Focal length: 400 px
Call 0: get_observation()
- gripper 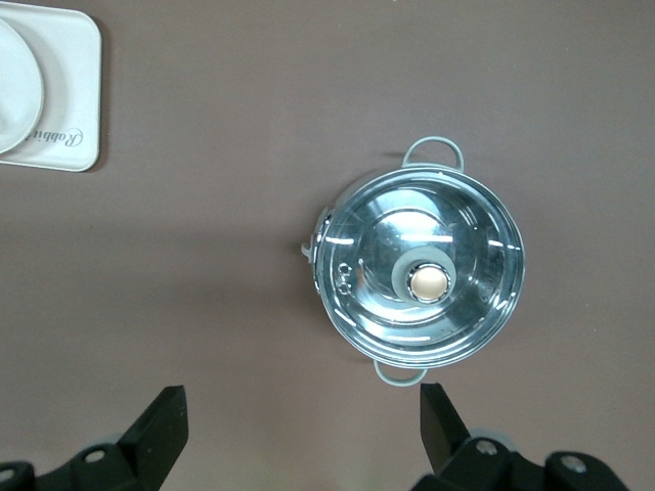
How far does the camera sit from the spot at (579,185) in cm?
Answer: 56.8
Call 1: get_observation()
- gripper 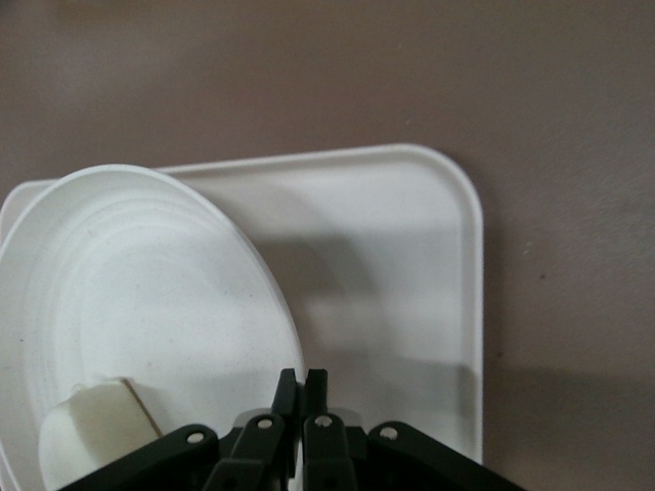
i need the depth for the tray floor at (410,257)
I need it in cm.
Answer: 17.3
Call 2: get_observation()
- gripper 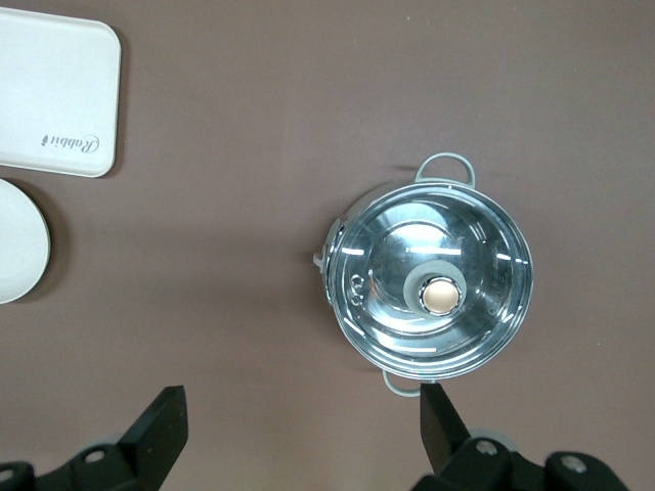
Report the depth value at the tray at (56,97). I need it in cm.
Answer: 57.8
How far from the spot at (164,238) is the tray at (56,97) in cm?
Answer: 25.7
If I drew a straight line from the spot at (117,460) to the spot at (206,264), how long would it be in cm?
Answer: 52.7
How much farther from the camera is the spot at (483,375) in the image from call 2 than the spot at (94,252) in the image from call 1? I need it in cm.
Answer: 40.9
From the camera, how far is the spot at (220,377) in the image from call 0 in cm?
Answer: 63.1
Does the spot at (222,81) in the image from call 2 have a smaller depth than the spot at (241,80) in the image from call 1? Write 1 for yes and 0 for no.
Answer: 0
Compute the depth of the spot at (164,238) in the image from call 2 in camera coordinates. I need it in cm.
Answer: 60.7
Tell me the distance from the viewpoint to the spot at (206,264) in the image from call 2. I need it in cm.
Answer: 61.1
